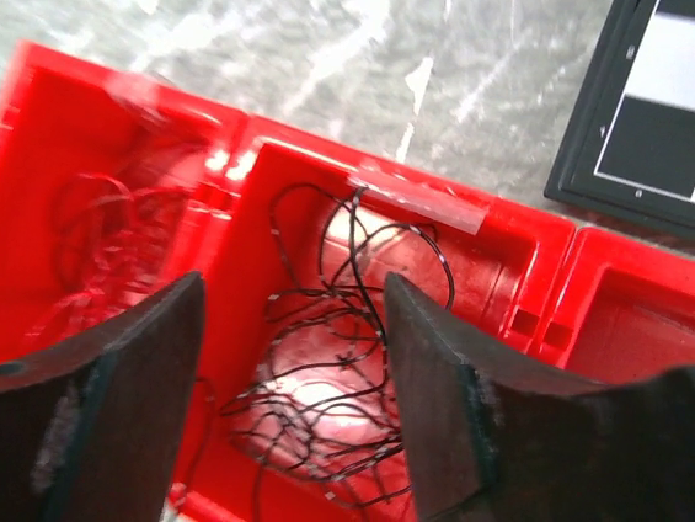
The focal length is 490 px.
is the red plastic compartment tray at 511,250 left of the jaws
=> no
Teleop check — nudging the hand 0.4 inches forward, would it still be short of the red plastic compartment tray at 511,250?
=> yes
